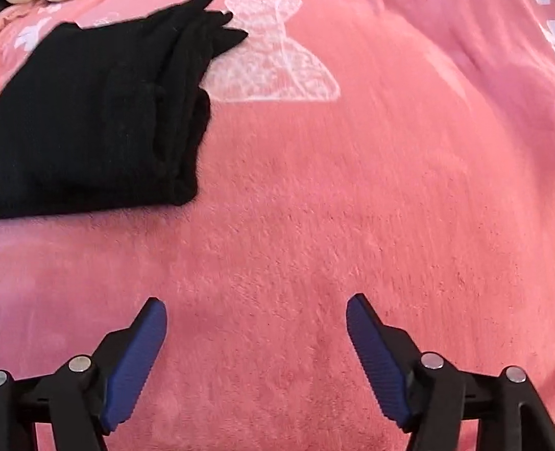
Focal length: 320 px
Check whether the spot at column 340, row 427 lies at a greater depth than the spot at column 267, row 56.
no
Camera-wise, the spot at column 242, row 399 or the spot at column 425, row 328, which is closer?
the spot at column 242, row 399
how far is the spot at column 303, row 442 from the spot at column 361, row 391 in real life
37 mm
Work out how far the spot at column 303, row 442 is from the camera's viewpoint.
120 mm
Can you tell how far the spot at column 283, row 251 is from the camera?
162 mm
